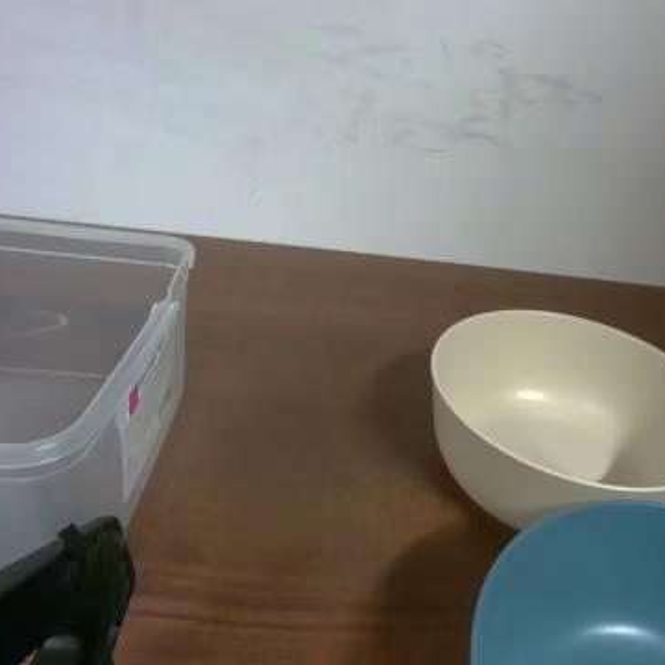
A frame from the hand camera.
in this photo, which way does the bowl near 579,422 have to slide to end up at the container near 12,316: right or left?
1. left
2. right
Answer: 1. left
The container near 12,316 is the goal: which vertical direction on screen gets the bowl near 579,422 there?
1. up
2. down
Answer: 1. up
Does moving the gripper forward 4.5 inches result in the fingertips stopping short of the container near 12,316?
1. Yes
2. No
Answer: 1. Yes
